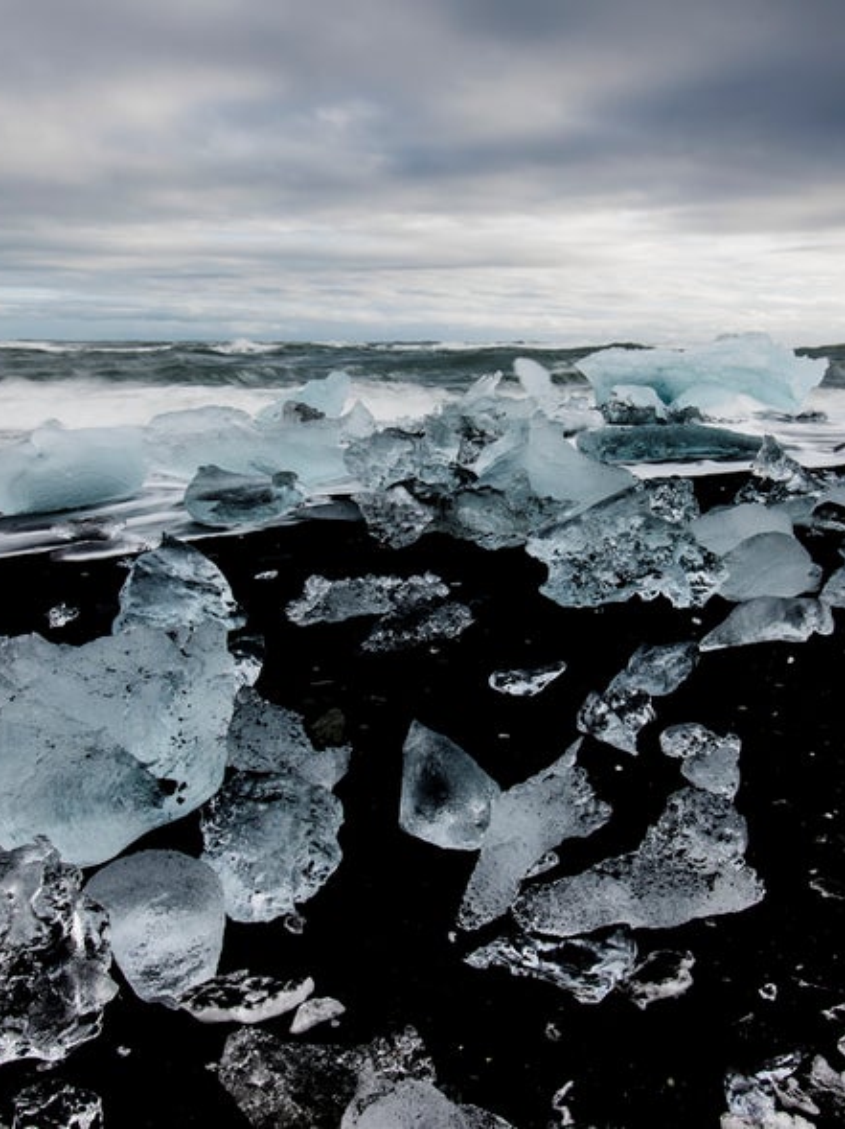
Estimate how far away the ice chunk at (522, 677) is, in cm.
180.5
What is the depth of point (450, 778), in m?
1.328
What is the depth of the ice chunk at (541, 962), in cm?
106.1
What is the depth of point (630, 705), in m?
1.652
